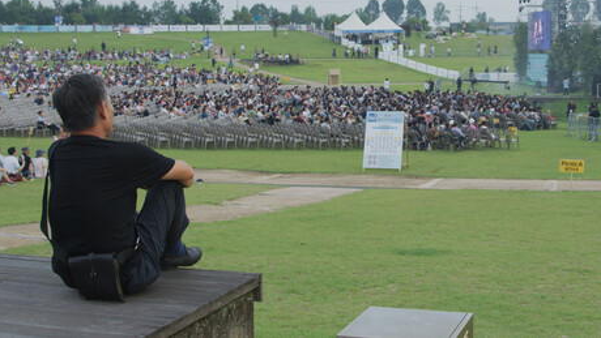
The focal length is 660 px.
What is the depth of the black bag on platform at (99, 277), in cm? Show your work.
Edge pixels: (69, 272), (120, 272)
Real size ≈ 30.5 cm
Apparent size = 120 − 69 = 51 px
Depth = focal length × real size / apparent size = 660 × 30.5 / 51 = 394.7 cm
